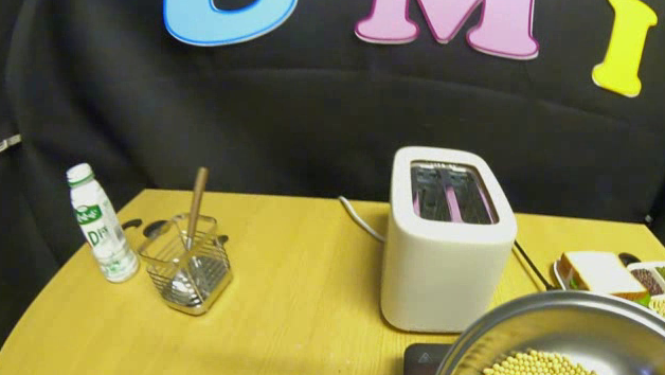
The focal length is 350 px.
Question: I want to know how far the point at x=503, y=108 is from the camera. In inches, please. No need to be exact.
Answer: 25 in

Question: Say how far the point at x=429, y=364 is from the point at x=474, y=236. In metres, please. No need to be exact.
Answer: 0.14 m

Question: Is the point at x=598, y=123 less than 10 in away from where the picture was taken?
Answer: No

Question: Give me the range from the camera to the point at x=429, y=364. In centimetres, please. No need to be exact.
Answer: 25 cm

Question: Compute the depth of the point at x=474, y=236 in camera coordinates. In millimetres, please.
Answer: 273 mm

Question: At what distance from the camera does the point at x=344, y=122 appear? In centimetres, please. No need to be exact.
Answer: 69 cm

